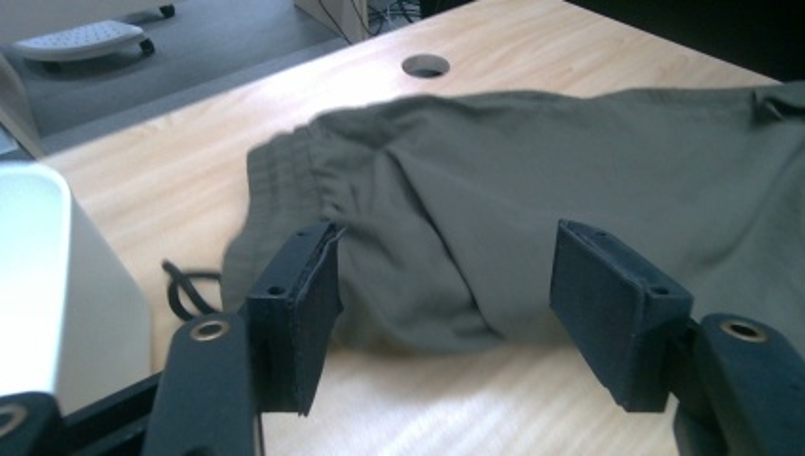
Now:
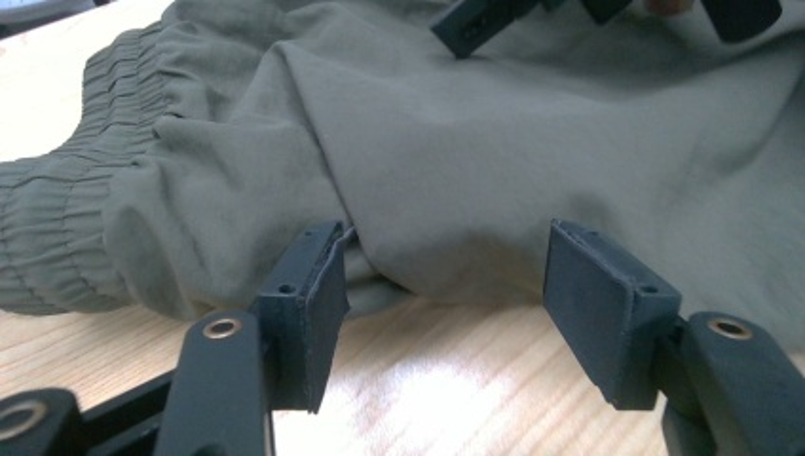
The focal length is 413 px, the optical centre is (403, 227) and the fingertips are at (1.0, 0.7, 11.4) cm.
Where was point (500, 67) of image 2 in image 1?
[552, 173]
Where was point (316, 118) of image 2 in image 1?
[428, 207]
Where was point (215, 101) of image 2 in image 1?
[354, 192]
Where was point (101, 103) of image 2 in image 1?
[266, 190]
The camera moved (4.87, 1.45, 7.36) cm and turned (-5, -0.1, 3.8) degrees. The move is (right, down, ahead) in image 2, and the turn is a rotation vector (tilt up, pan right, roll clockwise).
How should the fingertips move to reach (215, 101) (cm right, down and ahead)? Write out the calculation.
Same point in image 1: (354, 192)
Lens distortion: small
Without the rotation = (354, 192) rotated by (5, 0.1, -3.8) degrees = (351, 159)
Parallax in x = 351 - 215 = 136 px
Pixels from centre = 351 - 403 = -52 px
Depth = (focal length * move right - pixels from centre * move ahead) / parallax = (413 * 4.87 - (-52) * 7.36) / 136 = (2011.31 - (-382.72)) / 136 = 2394.03 / 136 = 17.6 cm
Right of the camera = (x - centre x) * depth / focal length = (215 - 403) * 17.6 / 413 = -8.0 cm
Down from the camera = (y - centre y) * depth / focal length = (101 - 227) * 17.6 / 413 = -5.4 cm
Offset = (right, down, depth) - fingertips = (-8.0, -5.4, 17.6) - (1.0, 0.7, 11.4) = (-9.0, -6.1, 6.2) cm
If I closed now, would that point be between the fingertips? no
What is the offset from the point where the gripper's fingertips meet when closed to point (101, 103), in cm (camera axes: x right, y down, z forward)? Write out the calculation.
Same point in image 1: (266, 190)
Lens distortion: small
Without the rotation = (266, 190) rotated by (5, 0.1, -3.8) degrees = (262, 163)
Parallax in x = 262 - 101 = 161 px
Pixels from centre = 262 - 403 = -141 px
Depth = (focal length * move right - pixels from centre * move ahead) / parallax = (413 * 4.87 - (-141) * 7.36) / 161 = (2011.31 - (-1037.76)) / 161 = 3049.07 / 161 = 18.9 cm
Right of the camera ≈ -14.0 cm
Down from the camera ≈ -5.8 cm
Offset = (right, down, depth) - fingertips = (-14.0, -5.8, 18.9) - (1.0, 0.7, 11.4) = (-15.0, -6.5, 7.5) cm
If I closed now, would that point be between the fingertips? no
